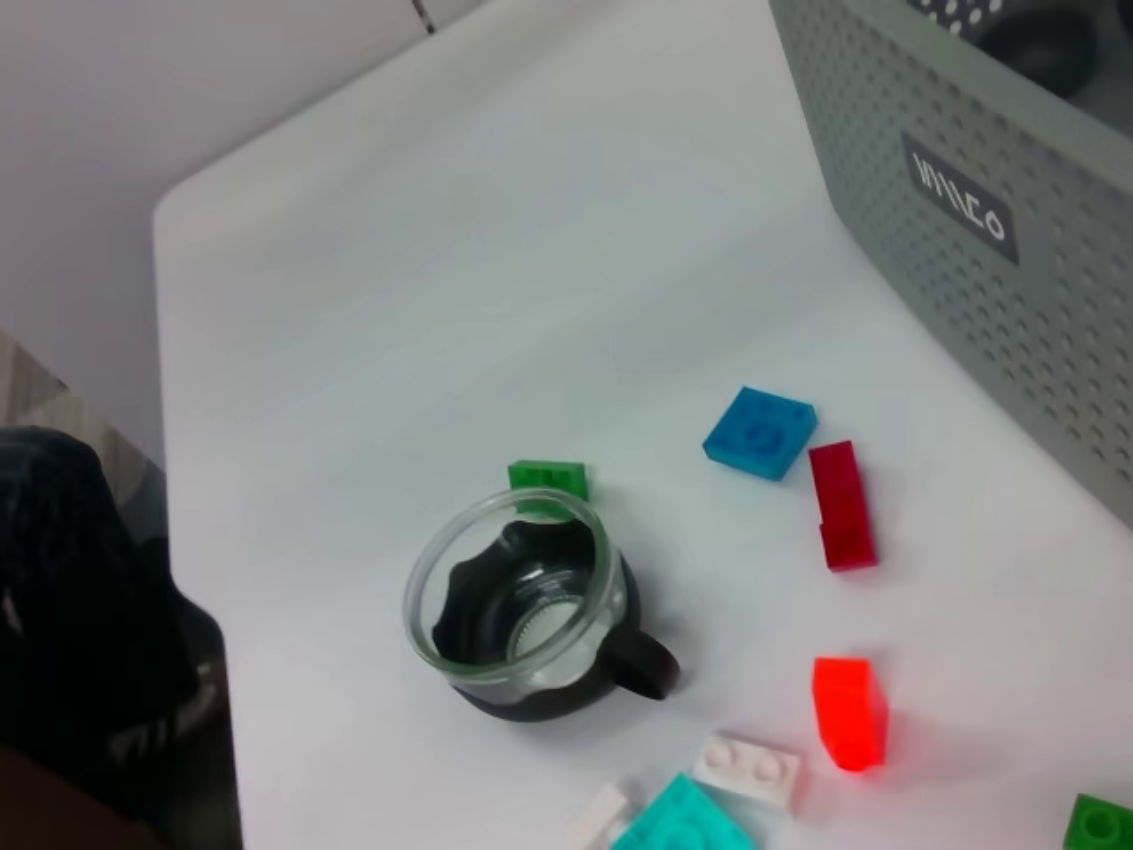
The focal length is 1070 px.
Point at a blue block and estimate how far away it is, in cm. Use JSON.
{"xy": [765, 429], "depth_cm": 40.7}
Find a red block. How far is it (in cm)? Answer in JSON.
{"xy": [847, 540], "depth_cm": 36.5}
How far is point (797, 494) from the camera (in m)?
0.394
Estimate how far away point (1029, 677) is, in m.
0.321
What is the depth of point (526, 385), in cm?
49.1
